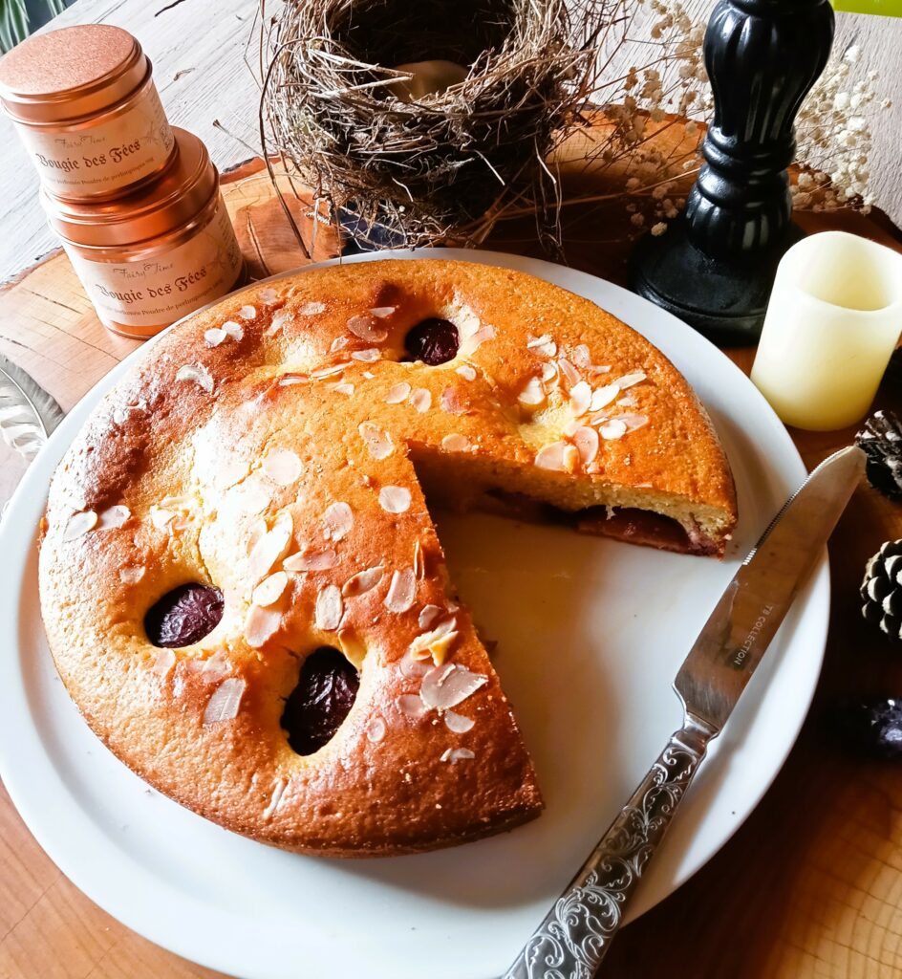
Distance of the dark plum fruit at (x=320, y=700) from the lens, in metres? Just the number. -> 0.450
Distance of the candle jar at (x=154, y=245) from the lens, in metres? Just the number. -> 0.549
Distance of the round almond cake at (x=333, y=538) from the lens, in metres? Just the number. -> 0.466
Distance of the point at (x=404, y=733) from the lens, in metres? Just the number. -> 0.430
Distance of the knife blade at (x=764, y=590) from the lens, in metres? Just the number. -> 0.472
